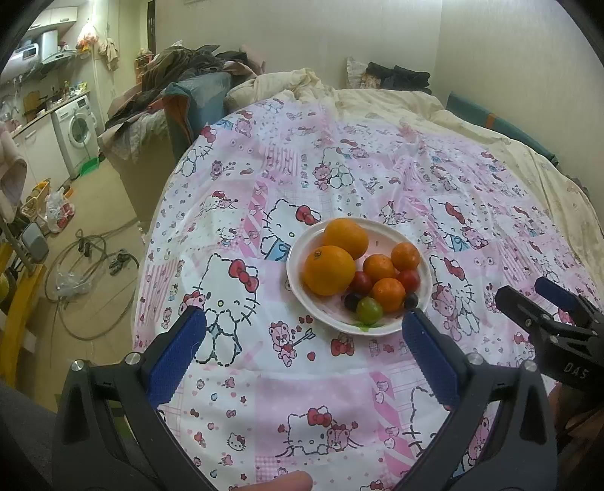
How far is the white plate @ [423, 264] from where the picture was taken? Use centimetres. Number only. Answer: 30.4
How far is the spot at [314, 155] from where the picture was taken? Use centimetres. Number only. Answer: 51.0
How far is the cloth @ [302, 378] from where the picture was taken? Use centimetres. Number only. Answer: 20.5
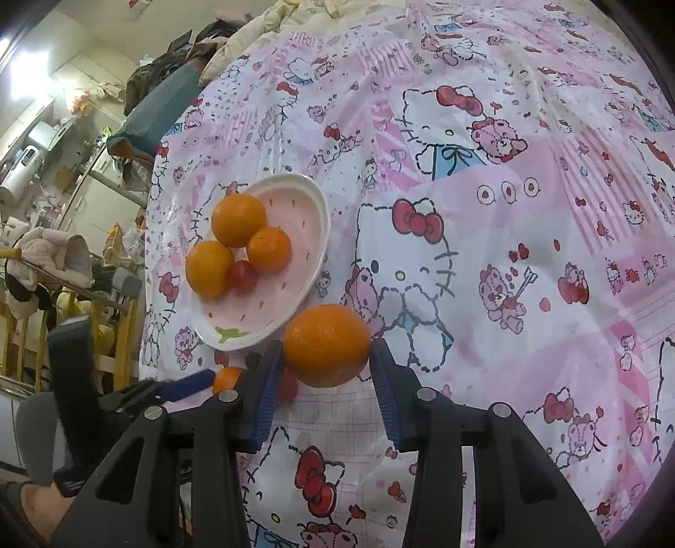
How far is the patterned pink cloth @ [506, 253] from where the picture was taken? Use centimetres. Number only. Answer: 15.1
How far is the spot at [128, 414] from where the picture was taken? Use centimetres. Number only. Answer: 13.8
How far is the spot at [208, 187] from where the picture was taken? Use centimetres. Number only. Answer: 36.8
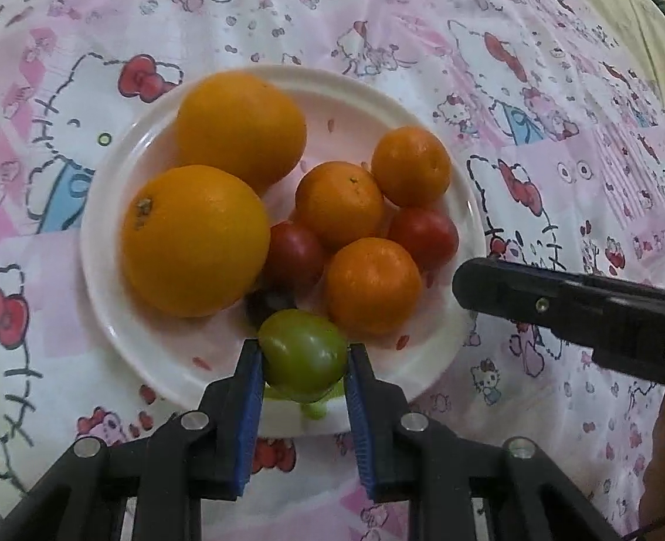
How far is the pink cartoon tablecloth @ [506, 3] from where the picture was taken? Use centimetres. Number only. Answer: 32.3
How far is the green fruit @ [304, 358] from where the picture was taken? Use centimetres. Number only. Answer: 11.0
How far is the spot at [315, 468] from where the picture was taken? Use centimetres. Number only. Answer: 14.6
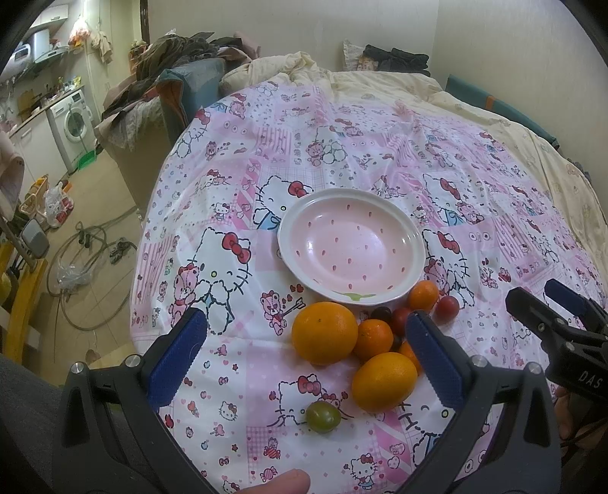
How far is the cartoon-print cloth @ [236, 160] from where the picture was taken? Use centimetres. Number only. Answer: 40.3
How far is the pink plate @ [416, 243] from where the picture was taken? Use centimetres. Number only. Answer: 30.3
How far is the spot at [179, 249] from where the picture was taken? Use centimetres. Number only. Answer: 27.8
